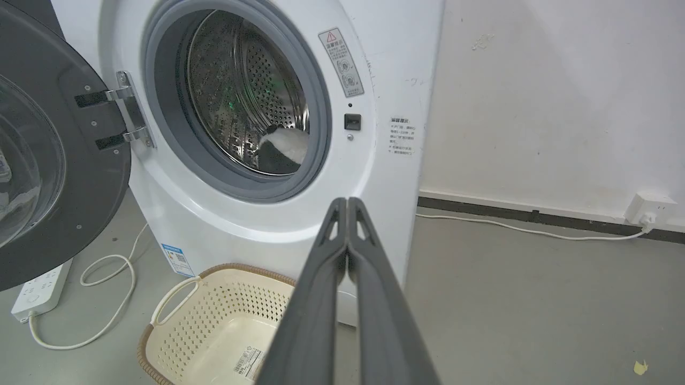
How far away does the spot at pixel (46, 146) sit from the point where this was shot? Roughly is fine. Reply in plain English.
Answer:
Maybe 39 cm.
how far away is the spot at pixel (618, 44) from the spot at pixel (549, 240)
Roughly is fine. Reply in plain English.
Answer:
About 55 cm apart.
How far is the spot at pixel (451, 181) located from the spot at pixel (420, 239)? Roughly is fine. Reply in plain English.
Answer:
Roughly 24 cm.
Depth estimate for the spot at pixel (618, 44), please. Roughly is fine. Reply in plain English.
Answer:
About 59 cm from the camera.
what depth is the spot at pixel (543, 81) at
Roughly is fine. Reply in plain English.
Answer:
Estimated at 68 cm.
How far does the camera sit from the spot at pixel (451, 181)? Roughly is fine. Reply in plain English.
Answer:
Somewhere near 90 cm.
